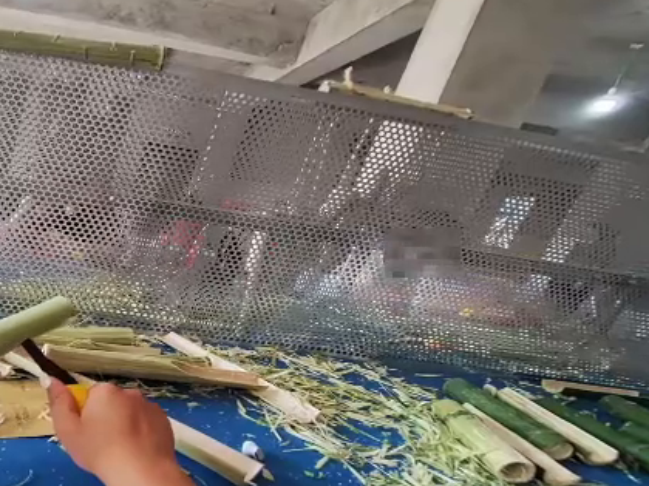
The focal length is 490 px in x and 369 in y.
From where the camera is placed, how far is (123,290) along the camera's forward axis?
2.801 feet

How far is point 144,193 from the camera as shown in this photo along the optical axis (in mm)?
884

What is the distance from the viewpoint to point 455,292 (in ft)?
5.718

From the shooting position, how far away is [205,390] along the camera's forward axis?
56.7 cm

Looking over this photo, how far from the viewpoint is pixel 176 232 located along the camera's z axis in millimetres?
996

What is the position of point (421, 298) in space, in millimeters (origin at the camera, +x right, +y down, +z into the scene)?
(253, 217, 1594)

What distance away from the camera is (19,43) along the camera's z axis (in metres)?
0.570

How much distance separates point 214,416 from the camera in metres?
0.504

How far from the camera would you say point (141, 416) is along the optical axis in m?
0.315

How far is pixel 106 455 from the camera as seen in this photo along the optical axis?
0.276 m

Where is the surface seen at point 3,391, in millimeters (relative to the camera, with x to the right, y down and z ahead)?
(-302, 195, 402)
